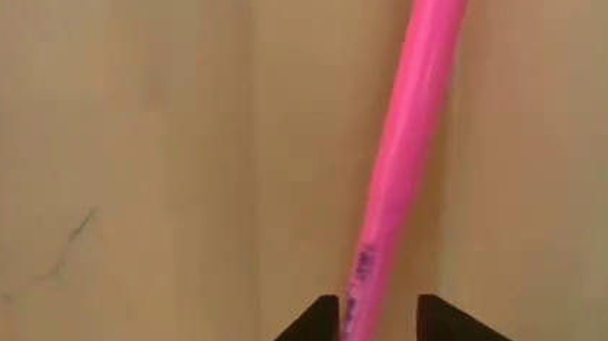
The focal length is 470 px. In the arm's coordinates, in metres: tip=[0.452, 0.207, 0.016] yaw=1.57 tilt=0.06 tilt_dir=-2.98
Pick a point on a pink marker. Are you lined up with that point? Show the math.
Pink marker: at (401, 161)
Spot straight below the gripper: (379, 301)
Gap right in the image: about 0.004 m
Gap up in the image: about 0.036 m
Image right, in the arm's axes = (cos(yaw), sin(yaw)) = (cos(1.57), sin(1.57)) = (0.001, 1.000)
Image up, in the arm's axes = (-sin(yaw), cos(yaw)) = (-1.000, 0.001)
Move = gap right * image right + gap up * image up = 0.004 * (0.001, 1.000) + 0.036 * (-1.000, 0.001) = (-0.036, 0.004) m
Goal = tip + move = (0.452, 0.207) + (-0.036, 0.004) = (0.416, 0.211) m
Length of the move = sqrt((-0.036)^2 + 0.004^2) = 0.036 m
Lined up (within 0.02 m)? 0.036 >= 0.02, so no
